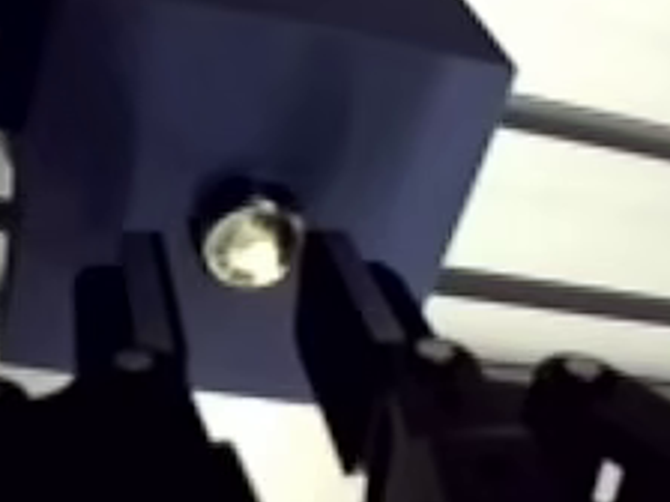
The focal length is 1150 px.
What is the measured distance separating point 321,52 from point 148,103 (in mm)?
28

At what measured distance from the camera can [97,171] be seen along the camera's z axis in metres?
0.179

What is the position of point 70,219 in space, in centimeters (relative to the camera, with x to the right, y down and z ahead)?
(-4.3, -0.5, 18.2)

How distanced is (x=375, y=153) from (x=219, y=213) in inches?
1.08

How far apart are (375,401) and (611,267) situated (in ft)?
0.577

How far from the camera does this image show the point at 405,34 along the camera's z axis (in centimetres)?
18.3

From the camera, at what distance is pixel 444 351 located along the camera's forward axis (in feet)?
0.480

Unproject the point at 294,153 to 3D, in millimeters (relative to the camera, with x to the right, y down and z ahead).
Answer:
(-7, -16, 184)

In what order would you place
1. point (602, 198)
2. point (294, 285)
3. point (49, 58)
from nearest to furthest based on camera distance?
point (49, 58)
point (294, 285)
point (602, 198)

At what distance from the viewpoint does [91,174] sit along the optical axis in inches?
7.05

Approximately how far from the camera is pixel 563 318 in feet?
1.034

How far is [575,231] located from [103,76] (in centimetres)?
16.3

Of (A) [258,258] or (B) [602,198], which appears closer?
(A) [258,258]

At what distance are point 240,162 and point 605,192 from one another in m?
0.140

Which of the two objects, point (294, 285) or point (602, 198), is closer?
point (294, 285)

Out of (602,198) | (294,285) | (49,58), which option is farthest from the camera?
(602,198)

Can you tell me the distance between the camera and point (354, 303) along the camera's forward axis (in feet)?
0.519

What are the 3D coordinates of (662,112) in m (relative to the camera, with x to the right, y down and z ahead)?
(0.084, -0.033, 0.283)

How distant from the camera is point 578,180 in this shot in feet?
0.952

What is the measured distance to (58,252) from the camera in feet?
0.607

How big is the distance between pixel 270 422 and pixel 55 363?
11.9 cm

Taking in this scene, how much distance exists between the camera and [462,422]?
124mm
